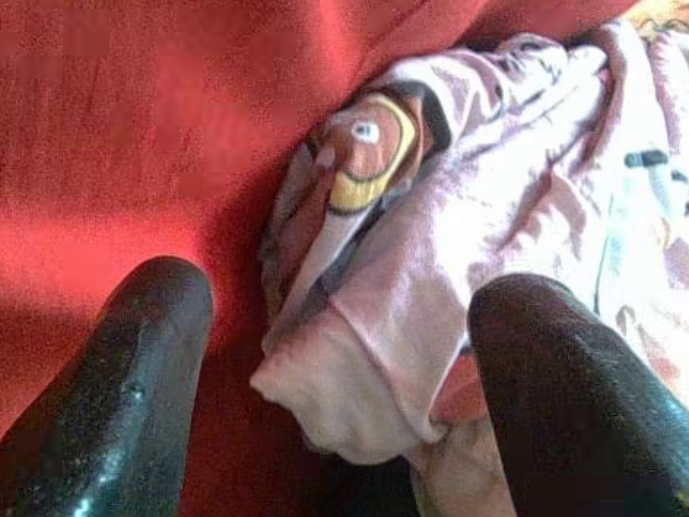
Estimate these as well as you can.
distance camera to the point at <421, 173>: 31.1cm
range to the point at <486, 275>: 27.4cm
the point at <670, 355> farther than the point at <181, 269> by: 22.9cm
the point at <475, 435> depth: 32.0cm
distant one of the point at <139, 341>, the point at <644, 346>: the point at <644, 346>
